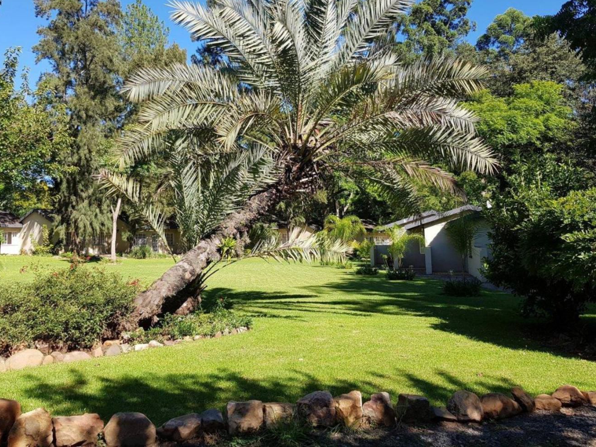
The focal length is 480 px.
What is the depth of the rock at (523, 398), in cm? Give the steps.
Edge pixels: (512, 388), (534, 410)
Real size ≈ 29.9 cm
Size in pixels = √((534 - 512)² + (410 - 388)²) = 31 px
Depth = focal length · real size / size in pixels = 480 · 29.9 / 31 = 463.0 cm
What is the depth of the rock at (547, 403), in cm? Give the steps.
Edge pixels: (534, 401), (561, 404)
Real size ≈ 26.9 cm
Size in pixels = √((561 - 534)² + (404 - 401)²) = 27 px
Depth = focal length · real size / size in pixels = 480 · 26.9 / 27 = 478.2 cm
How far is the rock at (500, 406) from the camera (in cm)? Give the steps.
Edge pixels: (481, 406), (520, 406)
Real size ≈ 35.8 cm
Size in pixels = 520 - 481 = 39 px
Depth = focal length · real size / size in pixels = 480 · 35.8 / 39 = 440.6 cm
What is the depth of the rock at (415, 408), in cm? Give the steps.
Edge pixels: (396, 410), (433, 410)
Real size ≈ 32.8 cm
Size in pixels = 433 - 396 = 37 px
Depth = focal length · real size / size in pixels = 480 · 32.8 / 37 = 425.5 cm
